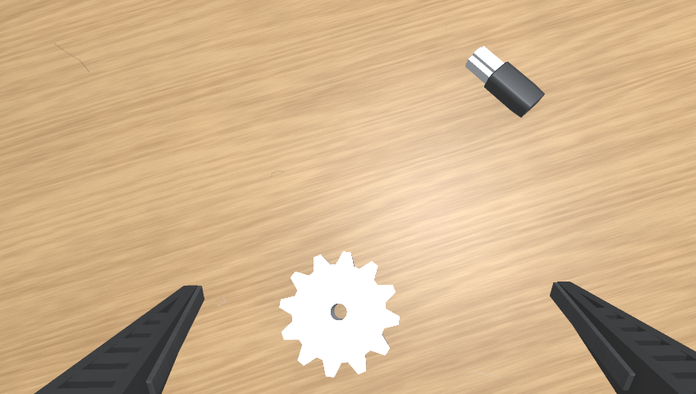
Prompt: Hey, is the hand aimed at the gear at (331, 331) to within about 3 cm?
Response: Nope

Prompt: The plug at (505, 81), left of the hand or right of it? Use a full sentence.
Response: The plug at (505, 81) is positioned to the gripper's right.

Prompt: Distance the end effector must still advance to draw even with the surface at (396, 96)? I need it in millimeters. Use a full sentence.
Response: Measured along the approach axis, the fingertips are short of the surface at (396, 96) by 129 mm.

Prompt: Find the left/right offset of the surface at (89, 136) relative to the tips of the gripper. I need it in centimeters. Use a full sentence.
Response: Seen from the wrist camera, the surface at (89, 136) is offset from the fingertips by 14.8 cm to the left.

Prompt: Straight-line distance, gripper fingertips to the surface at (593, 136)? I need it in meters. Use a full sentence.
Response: The distance from the fingertips to the surface at (593, 136) is 0.160 m.

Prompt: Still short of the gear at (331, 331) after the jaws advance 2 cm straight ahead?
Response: Yep

